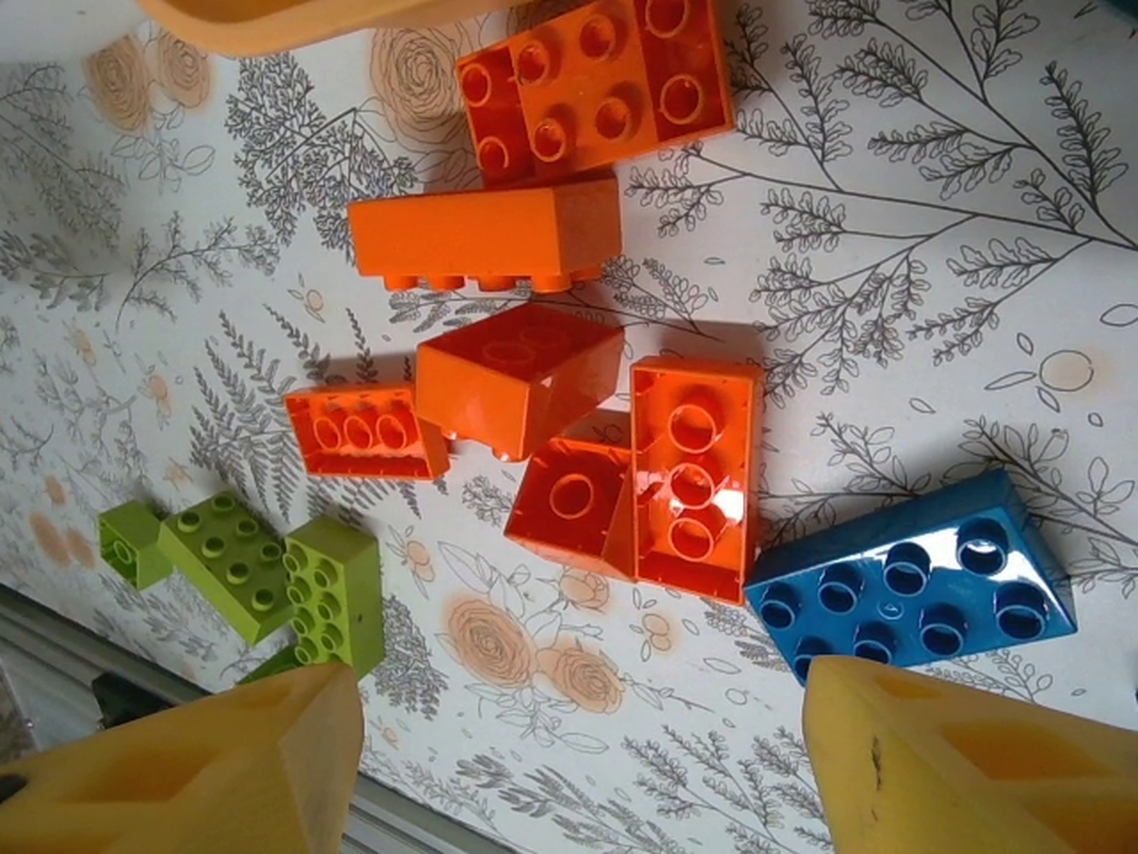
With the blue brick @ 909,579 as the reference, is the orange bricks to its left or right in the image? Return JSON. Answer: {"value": "left"}
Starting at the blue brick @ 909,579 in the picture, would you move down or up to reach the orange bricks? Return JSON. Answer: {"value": "up"}
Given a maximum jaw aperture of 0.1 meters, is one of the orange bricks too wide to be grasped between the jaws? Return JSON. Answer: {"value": false}
